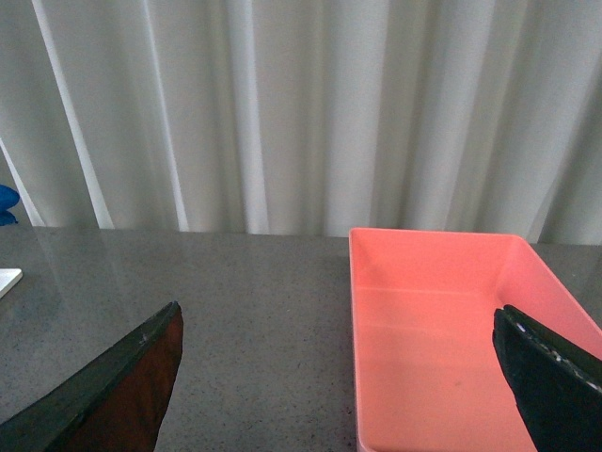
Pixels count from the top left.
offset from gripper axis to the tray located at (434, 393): Right 14.1 cm, down 29.8 cm.
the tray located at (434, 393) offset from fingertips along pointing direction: 19.5 cm.
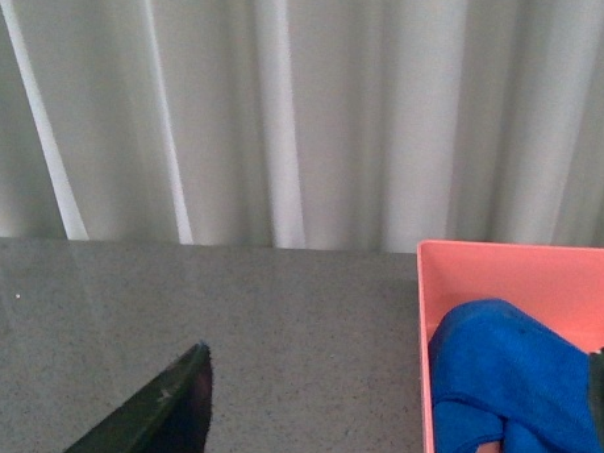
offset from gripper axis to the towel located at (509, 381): Right 12.4 cm, down 24.3 cm.
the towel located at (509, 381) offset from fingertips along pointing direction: 23.9 cm.
